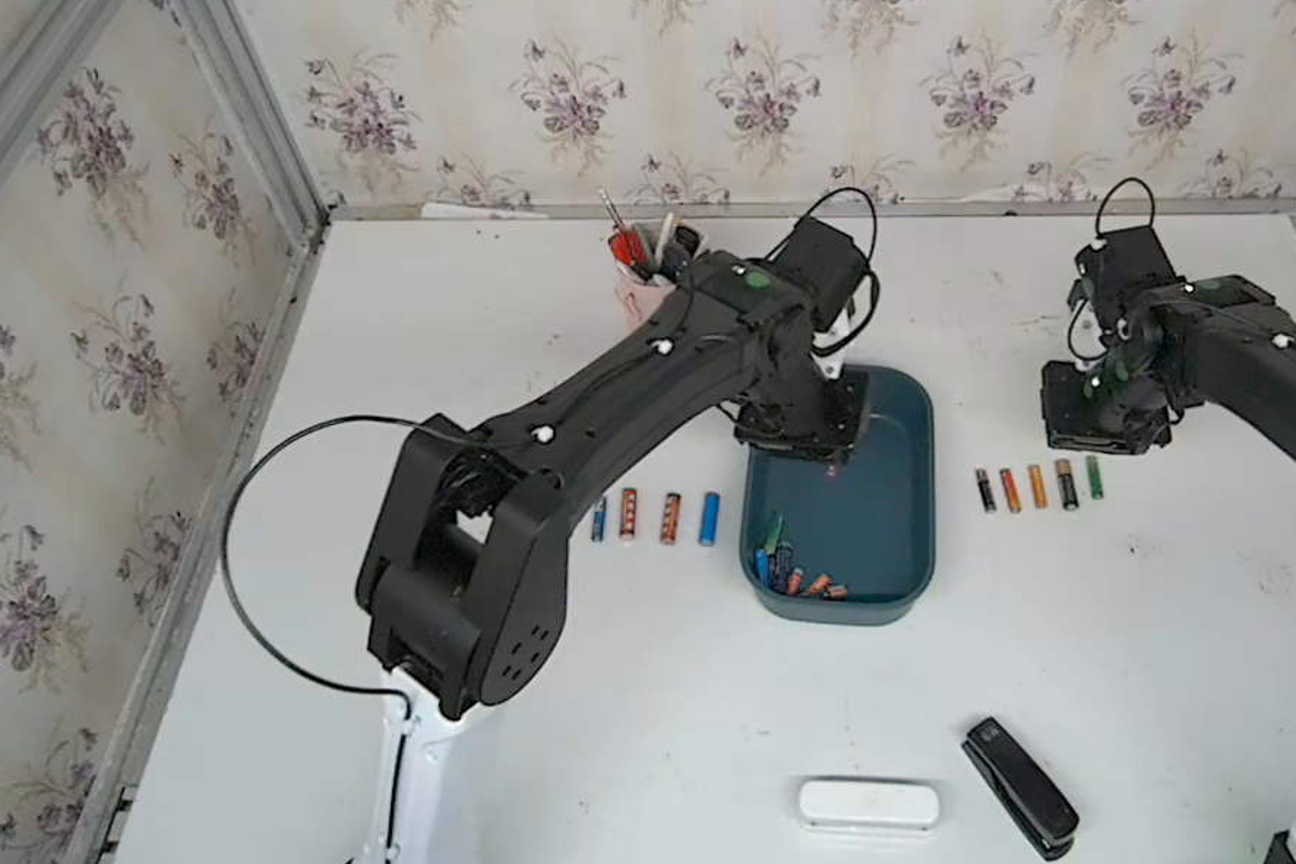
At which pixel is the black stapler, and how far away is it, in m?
(1039, 809), 0.786 m
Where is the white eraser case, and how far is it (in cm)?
(816, 801), 79.8 cm
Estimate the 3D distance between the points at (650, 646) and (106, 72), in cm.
68.0
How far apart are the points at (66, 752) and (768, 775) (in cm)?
55.9
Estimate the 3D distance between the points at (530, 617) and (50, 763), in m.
0.578
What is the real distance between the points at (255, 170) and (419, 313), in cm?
24.9
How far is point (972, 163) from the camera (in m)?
1.241
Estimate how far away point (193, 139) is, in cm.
104.9
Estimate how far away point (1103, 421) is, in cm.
84.0
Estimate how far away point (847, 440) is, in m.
0.793
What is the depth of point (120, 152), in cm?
93.5
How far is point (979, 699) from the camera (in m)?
0.874
